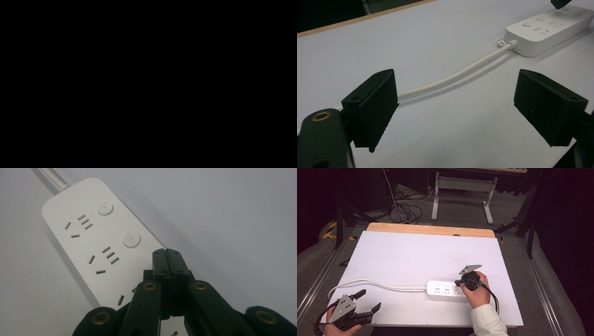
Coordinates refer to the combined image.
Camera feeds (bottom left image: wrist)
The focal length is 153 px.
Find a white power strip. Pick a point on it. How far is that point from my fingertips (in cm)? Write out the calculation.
Where the fingertips would meet: pixel (160, 260), depth: about 11.2 cm
White power strip: pixel (94, 238), depth: about 13.2 cm
Forward = object depth - fingertip depth = 13.2 - 11.2 = 2.0 cm
Right of the fingertips: about -5.5 cm
Down from the fingertips: about -1.8 cm
Total distance = sqrt(forward^2 + right^2 + down^2) = sqrt(2.0^2 + (-5.5)^2 + (-1.8)^2) = 6.1 cm
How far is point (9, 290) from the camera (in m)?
0.148
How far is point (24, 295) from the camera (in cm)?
14.6
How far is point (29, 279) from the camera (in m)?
0.151
